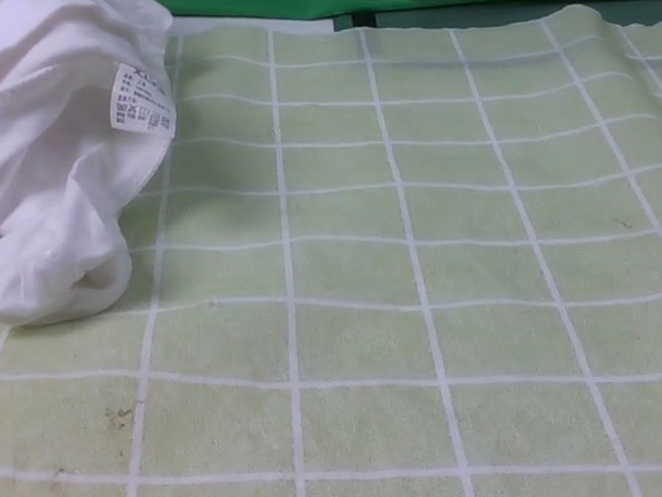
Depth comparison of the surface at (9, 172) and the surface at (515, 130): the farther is the surface at (515, 130).
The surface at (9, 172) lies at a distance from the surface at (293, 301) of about 10.9 centimeters.
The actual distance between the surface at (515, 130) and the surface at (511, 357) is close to 15.9 centimeters.
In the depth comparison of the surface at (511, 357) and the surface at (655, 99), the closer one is the surface at (511, 357).
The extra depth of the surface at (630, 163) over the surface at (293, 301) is 7.8 centimeters.
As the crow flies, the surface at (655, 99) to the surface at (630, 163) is 6.7 centimeters.
